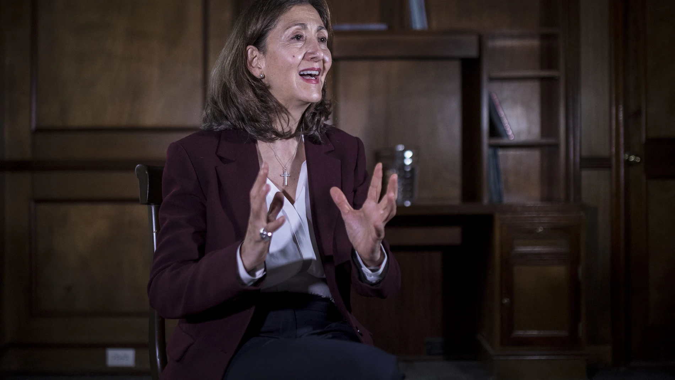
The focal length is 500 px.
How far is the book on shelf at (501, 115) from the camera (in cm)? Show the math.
Opposite edges: (490, 92), (510, 139)
True span ≈ 28.1 cm
Apparent span = sqrt((510 - 490)^2 + (139 - 92)^2) = 51 px
Distance from the camera = focal length * true span / apparent span = 500 * 28.1 / 51 = 275.5 cm
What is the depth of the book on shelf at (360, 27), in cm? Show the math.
Opposite edges: (332, 27), (388, 26)
True span ≈ 31.3 cm
Apparent span = sqrt((388 - 332)^2 + (27 - 26)^2) = 56 px
Distance from the camera = focal length * true span / apparent span = 500 * 31.3 / 56 = 279.5 cm
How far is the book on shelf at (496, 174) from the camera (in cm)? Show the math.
Opposite edges: (493, 146), (496, 203)
True span ≈ 31.3 cm
Apparent span = sqrt((496 - 493)^2 + (203 - 146)^2) = 57 px
Distance from the camera = focal length * true span / apparent span = 500 * 31.3 / 57 = 274.6 cm
